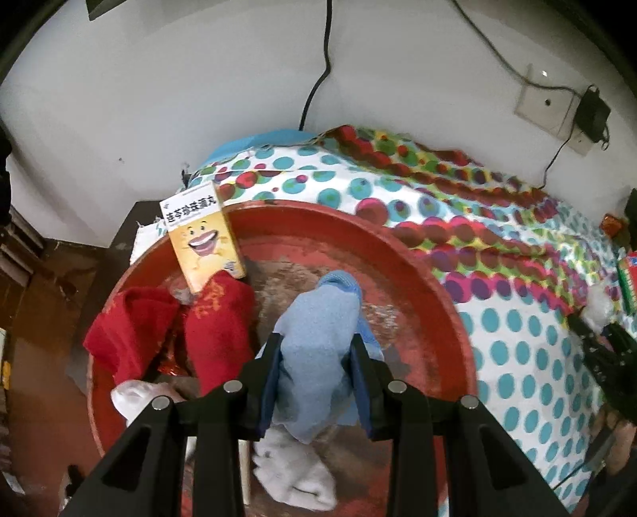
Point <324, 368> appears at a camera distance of 88 mm.
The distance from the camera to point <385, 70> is 203 mm.
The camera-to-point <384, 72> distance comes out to 206 mm.
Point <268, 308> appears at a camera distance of 202 mm.
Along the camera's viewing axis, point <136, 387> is 127 mm out.
